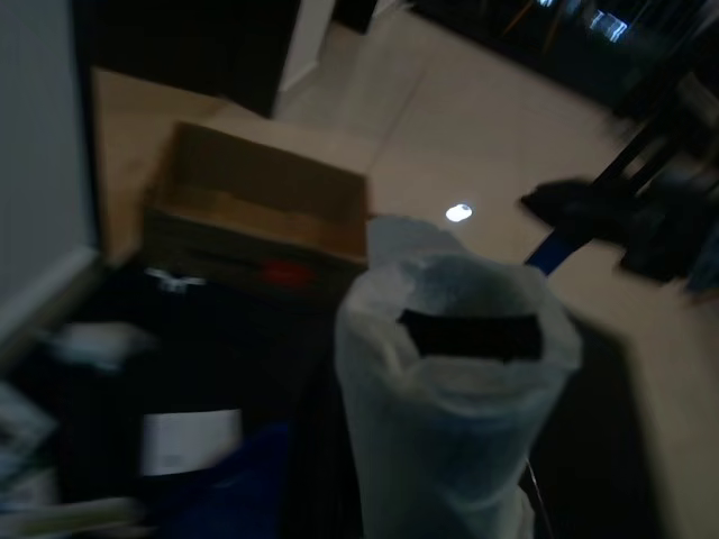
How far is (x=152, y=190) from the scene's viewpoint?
82.5 cm

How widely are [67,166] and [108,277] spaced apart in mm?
280

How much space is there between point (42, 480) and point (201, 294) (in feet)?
1.269

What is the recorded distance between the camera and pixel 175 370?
77.6 cm

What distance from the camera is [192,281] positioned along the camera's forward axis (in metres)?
0.907

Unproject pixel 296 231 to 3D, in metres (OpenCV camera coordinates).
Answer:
(-0.165, -0.083, 1.118)

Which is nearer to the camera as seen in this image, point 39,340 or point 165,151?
point 39,340

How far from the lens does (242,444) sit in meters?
0.733

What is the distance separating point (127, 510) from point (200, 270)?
0.427m

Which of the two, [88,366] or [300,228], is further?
[300,228]

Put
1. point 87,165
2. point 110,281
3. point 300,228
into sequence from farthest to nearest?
point 300,228 → point 110,281 → point 87,165

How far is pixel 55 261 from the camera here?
724 mm

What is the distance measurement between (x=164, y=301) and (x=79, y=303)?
140 mm

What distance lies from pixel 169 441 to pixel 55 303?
30.8 cm

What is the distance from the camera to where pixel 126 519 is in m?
0.613

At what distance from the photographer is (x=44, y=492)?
596mm

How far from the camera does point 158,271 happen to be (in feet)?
2.938

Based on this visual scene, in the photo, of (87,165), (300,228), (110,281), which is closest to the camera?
(87,165)

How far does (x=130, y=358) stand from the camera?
29.81 inches

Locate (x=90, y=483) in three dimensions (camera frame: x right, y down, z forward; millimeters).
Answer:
(-381, 305, 629)

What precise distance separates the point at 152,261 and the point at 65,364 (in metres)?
0.247

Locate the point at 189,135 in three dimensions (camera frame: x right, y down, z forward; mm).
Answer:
(-386, -289, 1006)

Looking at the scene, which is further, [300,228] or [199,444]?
[300,228]
